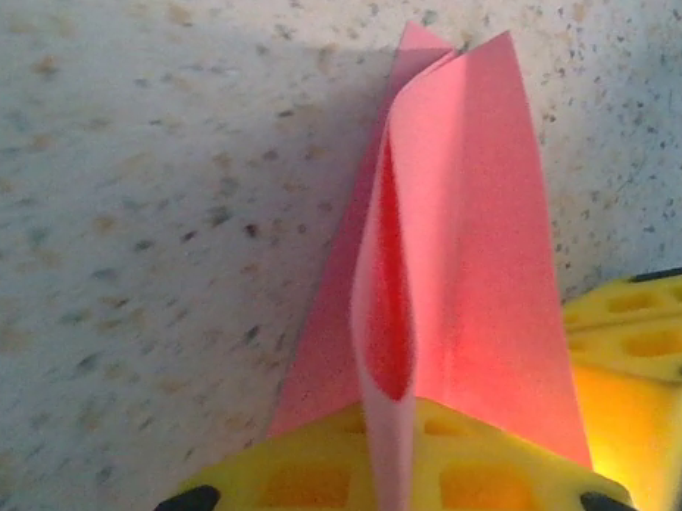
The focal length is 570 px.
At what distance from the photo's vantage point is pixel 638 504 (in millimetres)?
89

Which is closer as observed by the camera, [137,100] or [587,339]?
[137,100]

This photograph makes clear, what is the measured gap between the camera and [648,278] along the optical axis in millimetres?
130

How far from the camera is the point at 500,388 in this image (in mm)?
109

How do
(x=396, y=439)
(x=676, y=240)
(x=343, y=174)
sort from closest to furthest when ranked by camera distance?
(x=396, y=439) → (x=343, y=174) → (x=676, y=240)

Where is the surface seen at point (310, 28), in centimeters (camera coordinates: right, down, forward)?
(-0.5, -3.6, 8.8)

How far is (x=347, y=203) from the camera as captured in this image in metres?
0.098

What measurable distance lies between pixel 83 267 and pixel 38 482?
0.030 metres

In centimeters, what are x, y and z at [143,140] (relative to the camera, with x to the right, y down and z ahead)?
(-2.7, -1.6, 7.9)

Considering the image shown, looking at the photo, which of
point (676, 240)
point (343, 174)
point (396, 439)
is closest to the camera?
point (396, 439)

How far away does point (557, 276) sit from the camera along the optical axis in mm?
132

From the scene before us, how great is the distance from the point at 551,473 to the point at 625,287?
3.06 inches

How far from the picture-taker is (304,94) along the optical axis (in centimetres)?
9.0

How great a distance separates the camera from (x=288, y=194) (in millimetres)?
92

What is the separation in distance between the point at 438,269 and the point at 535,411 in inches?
1.23

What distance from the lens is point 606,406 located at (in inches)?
3.70

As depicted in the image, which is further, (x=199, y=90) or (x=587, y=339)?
(x=587, y=339)

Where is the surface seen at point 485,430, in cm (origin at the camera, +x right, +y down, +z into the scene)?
(2.0, 2.4, 7.8)

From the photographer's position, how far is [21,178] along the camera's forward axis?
73 millimetres

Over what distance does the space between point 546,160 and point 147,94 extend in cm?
8.4

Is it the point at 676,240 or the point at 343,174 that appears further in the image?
the point at 676,240

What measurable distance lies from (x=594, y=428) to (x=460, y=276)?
36 mm

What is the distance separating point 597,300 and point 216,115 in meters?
0.096
